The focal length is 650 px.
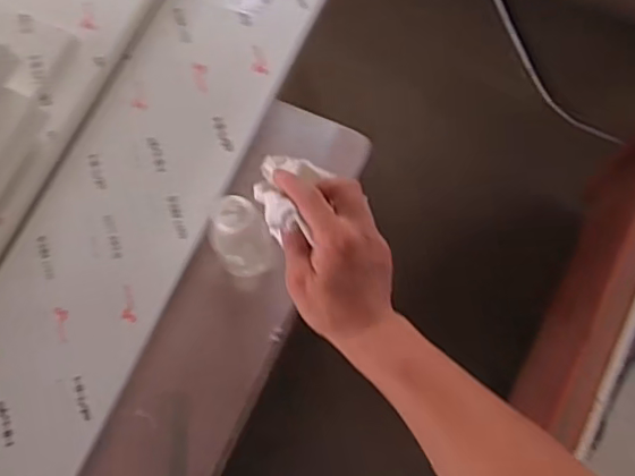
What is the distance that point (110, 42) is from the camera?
77.6 centimetres

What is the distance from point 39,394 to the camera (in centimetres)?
67.7

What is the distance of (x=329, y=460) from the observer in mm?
1330

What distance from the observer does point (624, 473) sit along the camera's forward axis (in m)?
0.72

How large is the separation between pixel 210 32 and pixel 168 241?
28.3cm

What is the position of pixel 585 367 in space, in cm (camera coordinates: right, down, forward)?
(37.3, 18.1, 92.2)

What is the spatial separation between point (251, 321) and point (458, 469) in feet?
1.11

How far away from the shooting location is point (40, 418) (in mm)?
670

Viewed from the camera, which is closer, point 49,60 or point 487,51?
point 49,60

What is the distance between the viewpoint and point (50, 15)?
0.77 m

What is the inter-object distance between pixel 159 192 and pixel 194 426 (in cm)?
26.8

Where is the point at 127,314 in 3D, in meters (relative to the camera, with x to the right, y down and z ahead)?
(-0.210, 0.084, 0.708)

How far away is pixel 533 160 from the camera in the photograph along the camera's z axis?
5.774ft

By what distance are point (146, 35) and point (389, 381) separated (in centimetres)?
56.3

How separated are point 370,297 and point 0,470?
1.455 feet

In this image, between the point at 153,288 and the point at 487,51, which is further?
the point at 487,51

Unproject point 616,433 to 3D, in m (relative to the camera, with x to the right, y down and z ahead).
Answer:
(0.325, 0.214, 0.723)

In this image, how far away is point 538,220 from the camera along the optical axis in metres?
1.78

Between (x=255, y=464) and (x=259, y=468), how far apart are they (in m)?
0.01

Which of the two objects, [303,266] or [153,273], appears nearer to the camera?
[303,266]

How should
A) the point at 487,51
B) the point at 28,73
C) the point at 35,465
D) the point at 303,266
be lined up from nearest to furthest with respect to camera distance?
the point at 303,266 → the point at 35,465 → the point at 28,73 → the point at 487,51

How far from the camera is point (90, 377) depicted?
0.69 metres

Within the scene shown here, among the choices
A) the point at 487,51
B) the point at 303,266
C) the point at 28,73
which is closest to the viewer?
the point at 303,266
